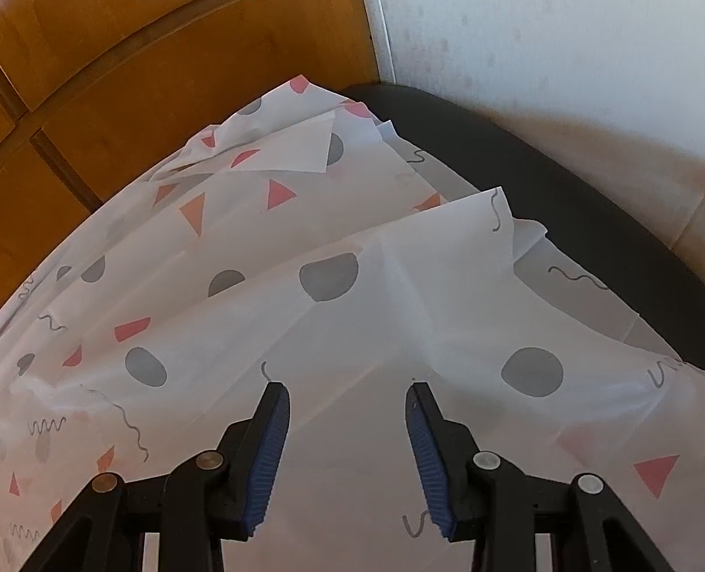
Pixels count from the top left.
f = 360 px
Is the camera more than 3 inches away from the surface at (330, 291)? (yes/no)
yes
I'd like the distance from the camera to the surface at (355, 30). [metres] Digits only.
0.363
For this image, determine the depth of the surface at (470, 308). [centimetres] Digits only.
17.0
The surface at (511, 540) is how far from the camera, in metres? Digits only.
0.050
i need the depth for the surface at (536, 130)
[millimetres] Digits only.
285
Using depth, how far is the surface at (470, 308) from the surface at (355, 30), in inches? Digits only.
15.1
